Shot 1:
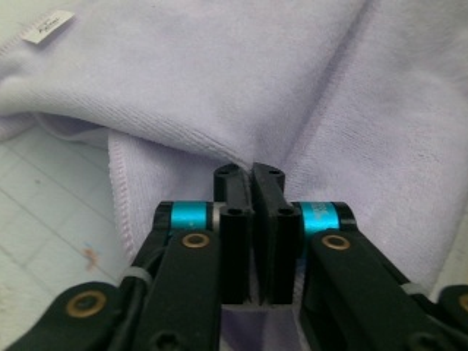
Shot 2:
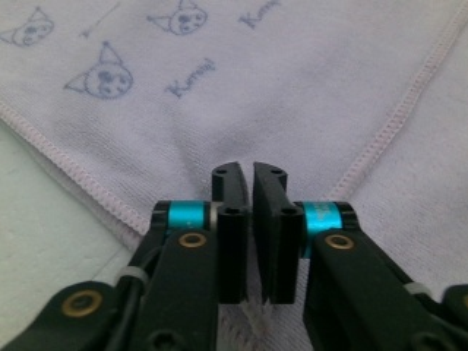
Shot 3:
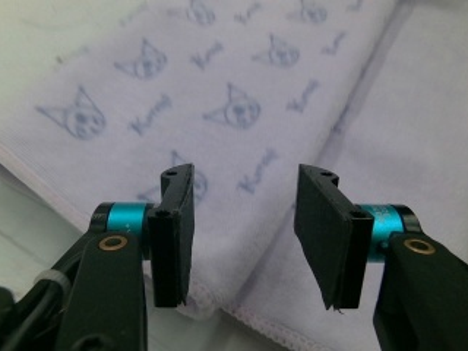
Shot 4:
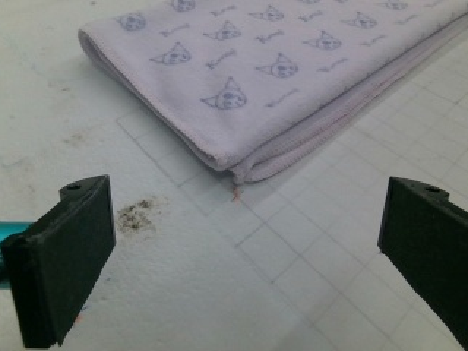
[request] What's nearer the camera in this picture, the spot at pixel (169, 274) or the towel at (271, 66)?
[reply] The spot at pixel (169, 274)
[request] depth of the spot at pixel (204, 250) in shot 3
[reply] Approximately 12.0 cm
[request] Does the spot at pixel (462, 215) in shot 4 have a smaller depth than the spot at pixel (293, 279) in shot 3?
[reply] Yes
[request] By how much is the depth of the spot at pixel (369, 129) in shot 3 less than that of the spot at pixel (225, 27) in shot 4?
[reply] 7.0 cm
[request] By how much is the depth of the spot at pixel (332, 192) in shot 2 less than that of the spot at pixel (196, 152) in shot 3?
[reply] 5.8 cm
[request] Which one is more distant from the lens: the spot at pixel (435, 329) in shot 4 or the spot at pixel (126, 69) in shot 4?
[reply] The spot at pixel (126, 69) in shot 4
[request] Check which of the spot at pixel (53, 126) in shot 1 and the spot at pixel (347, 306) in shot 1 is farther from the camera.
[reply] The spot at pixel (53, 126) in shot 1
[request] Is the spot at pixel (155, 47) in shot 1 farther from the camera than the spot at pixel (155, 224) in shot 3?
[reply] Yes
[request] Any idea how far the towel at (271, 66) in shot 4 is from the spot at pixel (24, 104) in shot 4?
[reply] Approximately 17.5 cm
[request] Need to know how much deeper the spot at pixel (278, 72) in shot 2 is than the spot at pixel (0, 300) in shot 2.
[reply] Approximately 4.7 cm
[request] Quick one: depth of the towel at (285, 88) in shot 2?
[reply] Approximately 13.8 cm
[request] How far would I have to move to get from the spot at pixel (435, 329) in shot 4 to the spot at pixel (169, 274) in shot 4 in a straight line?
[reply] Approximately 11.1 cm
